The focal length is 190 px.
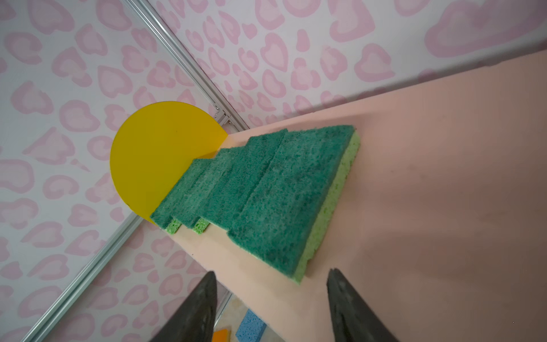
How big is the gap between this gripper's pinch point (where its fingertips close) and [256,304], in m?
0.049

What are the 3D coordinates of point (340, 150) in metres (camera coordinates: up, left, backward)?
(0.014, -0.049, -0.138)

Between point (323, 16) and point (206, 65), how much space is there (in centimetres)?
38.8

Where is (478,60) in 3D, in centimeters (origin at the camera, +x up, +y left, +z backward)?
(13.5, -26.7, -24.7)

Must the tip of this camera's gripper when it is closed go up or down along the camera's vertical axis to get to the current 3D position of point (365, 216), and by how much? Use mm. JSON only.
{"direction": "up", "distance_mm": 24}

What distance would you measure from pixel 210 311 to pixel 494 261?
0.119 meters

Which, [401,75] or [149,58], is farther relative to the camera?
[149,58]

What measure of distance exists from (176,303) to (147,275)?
0.146 m

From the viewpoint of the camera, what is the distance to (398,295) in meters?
0.089

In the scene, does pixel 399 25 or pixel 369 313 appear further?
pixel 399 25

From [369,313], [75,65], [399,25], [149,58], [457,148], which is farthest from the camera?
[149,58]

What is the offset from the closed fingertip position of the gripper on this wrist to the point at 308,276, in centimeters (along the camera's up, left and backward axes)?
(-1.0, -2.4, -2.5)

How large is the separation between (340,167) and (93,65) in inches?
25.17

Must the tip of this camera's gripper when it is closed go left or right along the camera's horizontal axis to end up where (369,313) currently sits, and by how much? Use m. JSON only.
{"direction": "right", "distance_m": 0.035}

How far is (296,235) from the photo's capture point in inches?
4.63

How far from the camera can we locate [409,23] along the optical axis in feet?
0.849

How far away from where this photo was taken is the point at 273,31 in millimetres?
380

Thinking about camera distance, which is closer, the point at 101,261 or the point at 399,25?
the point at 399,25

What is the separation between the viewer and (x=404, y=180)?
119mm

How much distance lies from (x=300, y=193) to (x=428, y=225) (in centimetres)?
7.2

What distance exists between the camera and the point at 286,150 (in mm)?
180

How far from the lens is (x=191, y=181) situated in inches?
11.52

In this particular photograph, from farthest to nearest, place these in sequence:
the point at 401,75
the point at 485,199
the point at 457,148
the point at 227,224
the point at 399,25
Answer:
the point at 401,75
the point at 399,25
the point at 227,224
the point at 457,148
the point at 485,199

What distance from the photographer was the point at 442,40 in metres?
0.252

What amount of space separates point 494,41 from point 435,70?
0.190ft

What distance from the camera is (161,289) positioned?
1.995ft

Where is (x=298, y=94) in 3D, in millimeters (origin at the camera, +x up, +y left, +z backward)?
(174, -63, -461)
